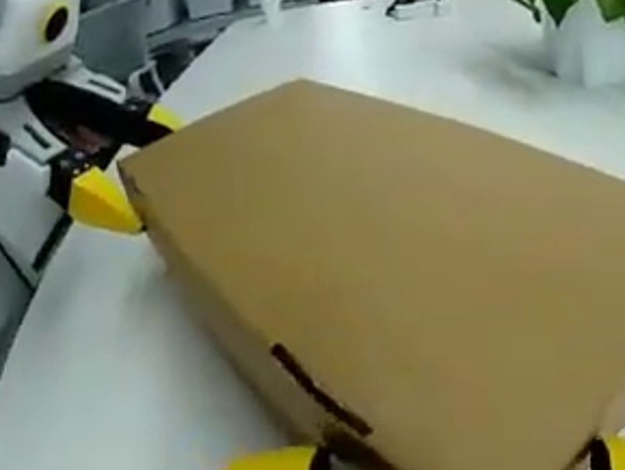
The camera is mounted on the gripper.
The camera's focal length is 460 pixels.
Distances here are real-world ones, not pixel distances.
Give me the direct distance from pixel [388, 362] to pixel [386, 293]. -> 0.027 m
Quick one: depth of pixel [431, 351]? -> 0.116 m
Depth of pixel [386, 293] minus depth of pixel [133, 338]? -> -0.143 m
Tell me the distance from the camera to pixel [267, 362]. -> 0.146 m
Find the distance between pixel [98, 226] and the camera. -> 0.239 m
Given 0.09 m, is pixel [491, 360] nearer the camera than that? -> nope
